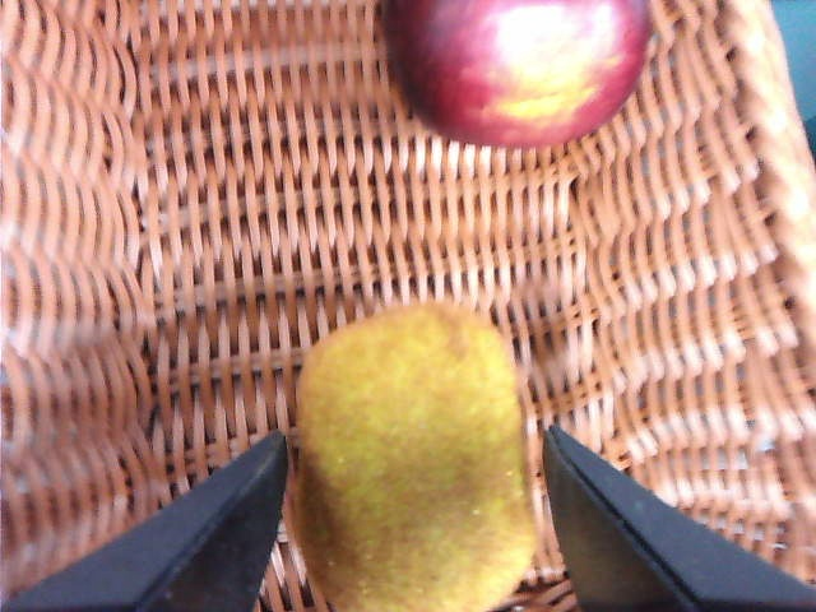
In the camera picture, the jaws need to travel toward the red apple at (518, 63) by going up.
The kiwi at (415, 458) has a depth from the camera of 11cm.
For the fingertips to be even with the red apple at (518, 63), the arm must advance 4cm.
Relative to my fingers, the red apple at (518, 63) is on my right.
